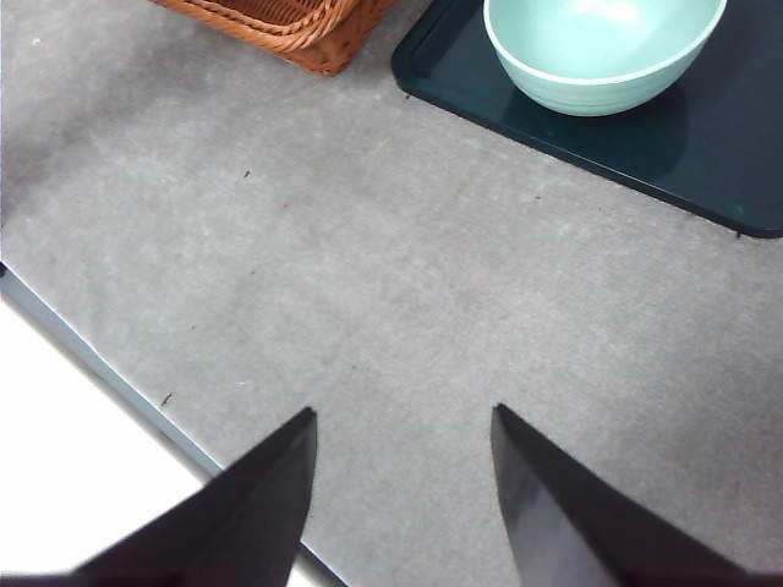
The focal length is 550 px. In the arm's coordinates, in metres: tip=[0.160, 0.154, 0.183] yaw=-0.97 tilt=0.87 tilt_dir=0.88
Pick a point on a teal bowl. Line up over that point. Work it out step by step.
Teal bowl: pixel (589, 58)
Spot straight below the gripper: (505, 498)
Gap right in the picture ≈ 0.071 m
Gap up in the picture ≈ 0.253 m
Picture right, in the arm's axes = (cos(yaw), sin(yaw)) = (cos(-0.97), sin(-0.97)) = (0.565, -0.825)
Picture up, in the arm's axes = (-sin(yaw), cos(yaw)) = (0.825, 0.565)
Move = gap right × picture right + gap up × picture up = 0.071 × (0.565, -0.825) + 0.253 × (0.825, 0.565) = (0.249, 0.084) m
Goal = tip + move = (0.160, 0.154) + (0.249, 0.084) = (0.409, 0.238) m
Distance to move = √(0.249² + 0.084²) = 0.263 m
Already lined up (within 0.02 m)? 0.263 ≥ 0.02, so no
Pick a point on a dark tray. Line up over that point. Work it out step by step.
Dark tray: pixel (700, 147)
Spot straight below the gripper: (505, 498)
Gap right in the picture ≈ 0.119 m
Gap up in the picture ≈ 0.178 m
Picture right, in the arm's axes = (cos(yaw), sin(yaw)) = (cos(-0.97), sin(-0.97)) = (0.565, -0.825)
Picture up, in the arm's axes = (-sin(yaw), cos(yaw)) = (0.825, 0.565)
Move = gap right × picture right + gap up × picture up = 0.119 × (0.565, -0.825) + 0.178 × (0.825, 0.565) = (0.214, 0.002) m
Goal = tip + move = (0.160, 0.154) + (0.214, 0.002) = (0.374, 0.156) m
Distance to move = √(0.214² + 0.002²) = 0.214 m
Already lined up (within 0.02 m)? 0.214 ≥ 0.02, so no
